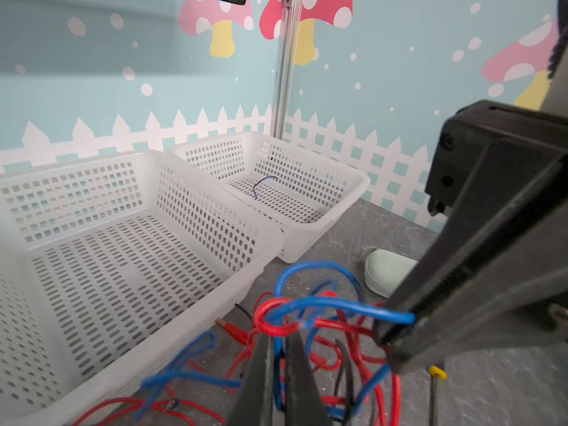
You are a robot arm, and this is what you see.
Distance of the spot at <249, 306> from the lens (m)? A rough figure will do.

Roughly 0.33 metres from the viewpoint.

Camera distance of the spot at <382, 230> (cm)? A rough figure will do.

Estimated at 53 centimetres.

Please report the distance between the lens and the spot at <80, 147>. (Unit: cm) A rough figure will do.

It's 40 centimetres away.

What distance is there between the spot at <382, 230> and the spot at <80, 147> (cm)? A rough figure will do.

approx 60 centimetres

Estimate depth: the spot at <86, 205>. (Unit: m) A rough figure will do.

It's 0.38 metres away.

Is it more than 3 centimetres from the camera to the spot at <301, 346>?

Yes

